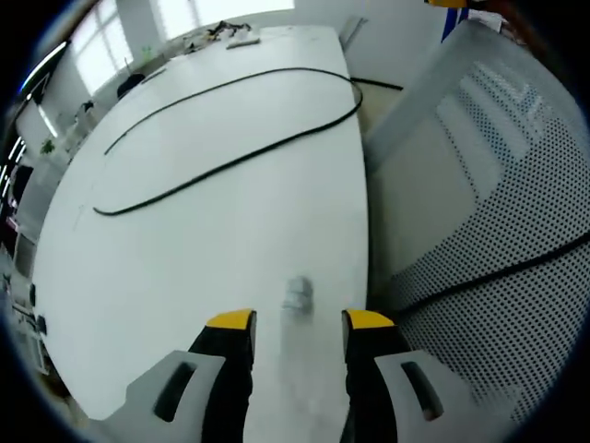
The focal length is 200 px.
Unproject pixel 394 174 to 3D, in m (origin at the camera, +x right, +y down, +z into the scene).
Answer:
(0.118, -0.060, 0.216)

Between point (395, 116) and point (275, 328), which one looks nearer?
point (275, 328)

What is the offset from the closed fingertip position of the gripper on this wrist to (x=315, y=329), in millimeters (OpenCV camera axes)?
(11, 33, 35)

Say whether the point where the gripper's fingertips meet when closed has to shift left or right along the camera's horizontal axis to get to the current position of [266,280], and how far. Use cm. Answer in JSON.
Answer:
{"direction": "left", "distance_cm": 3.2}

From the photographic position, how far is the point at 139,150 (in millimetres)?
280

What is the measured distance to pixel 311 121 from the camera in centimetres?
26.8

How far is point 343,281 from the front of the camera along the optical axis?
168mm

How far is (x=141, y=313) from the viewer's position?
0.153 m

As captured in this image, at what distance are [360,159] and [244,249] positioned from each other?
0.175 meters

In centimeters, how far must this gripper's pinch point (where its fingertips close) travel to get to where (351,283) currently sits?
6.8

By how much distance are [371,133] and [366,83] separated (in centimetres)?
224.5

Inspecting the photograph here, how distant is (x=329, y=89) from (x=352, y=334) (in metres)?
0.405

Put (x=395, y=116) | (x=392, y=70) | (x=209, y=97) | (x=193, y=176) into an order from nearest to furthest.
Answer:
(x=395, y=116) < (x=193, y=176) < (x=209, y=97) < (x=392, y=70)

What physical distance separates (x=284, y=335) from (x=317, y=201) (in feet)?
0.446

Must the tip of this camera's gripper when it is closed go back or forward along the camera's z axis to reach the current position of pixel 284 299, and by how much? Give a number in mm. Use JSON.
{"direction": "forward", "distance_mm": 48}

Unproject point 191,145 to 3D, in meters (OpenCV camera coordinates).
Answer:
(-0.172, -0.125, 0.263)

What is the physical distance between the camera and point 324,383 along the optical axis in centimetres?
12.8

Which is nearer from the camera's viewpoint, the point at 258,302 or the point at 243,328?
the point at 243,328

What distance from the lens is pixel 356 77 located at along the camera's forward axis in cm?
173.7

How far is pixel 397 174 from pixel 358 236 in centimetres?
9.9

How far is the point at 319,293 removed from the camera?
0.165m

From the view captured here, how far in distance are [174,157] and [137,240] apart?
14.2 cm

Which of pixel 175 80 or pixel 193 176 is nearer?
pixel 193 176

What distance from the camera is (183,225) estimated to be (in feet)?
0.654

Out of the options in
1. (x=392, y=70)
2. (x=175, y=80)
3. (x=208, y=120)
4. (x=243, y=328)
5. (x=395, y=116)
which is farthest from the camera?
(x=392, y=70)

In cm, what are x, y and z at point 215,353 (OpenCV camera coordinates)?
(-3.6, 5.5, 6.5)

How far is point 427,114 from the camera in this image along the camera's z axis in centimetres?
16.6
